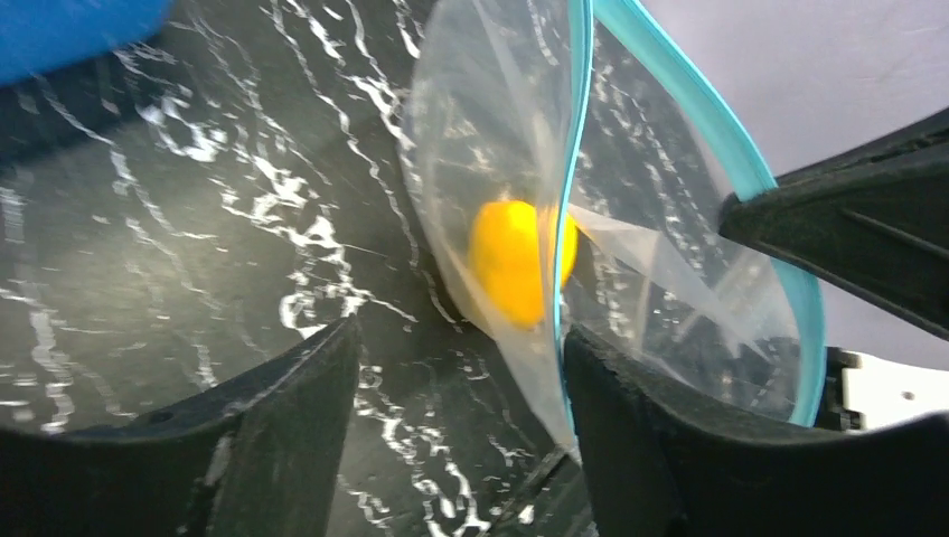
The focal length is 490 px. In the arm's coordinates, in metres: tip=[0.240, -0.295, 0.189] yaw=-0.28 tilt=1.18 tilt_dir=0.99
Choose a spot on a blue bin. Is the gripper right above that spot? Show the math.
Blue bin: at (57, 33)
Going straight down, the gripper lands at: (294, 354)
Offset right in the image ≈ -0.128 m
Offset up in the image ≈ 0.136 m
Image right, in the arm's axes = (cos(yaw), sin(yaw)) = (cos(-0.28), sin(-0.28)) = (0.961, -0.276)
Image up, in the arm's axes = (-sin(yaw), cos(yaw)) = (0.276, 0.961)
Move = offset right · image right + offset up · image up = -0.128 · (0.961, -0.276) + 0.136 · (0.276, 0.961) = (-0.085, 0.166) m
Goal = tip + move = (0.240, -0.295) + (-0.085, 0.166) = (0.155, -0.129) m
Length of the move = √((-0.085)² + 0.166²) = 0.186 m
Lined up (within 0.02 m)? 0.186 ≥ 0.02, so no
